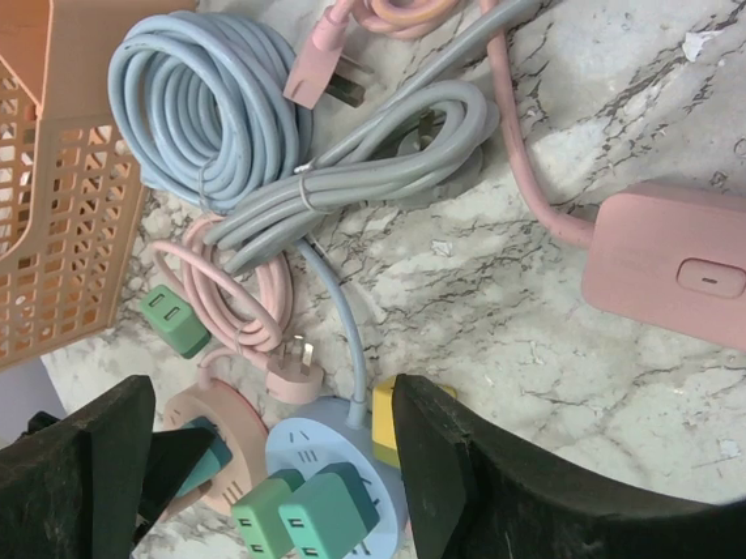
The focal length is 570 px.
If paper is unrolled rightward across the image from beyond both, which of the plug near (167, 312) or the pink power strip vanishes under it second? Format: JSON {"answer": "the pink power strip"}
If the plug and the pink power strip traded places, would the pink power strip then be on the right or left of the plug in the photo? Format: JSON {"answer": "left"}
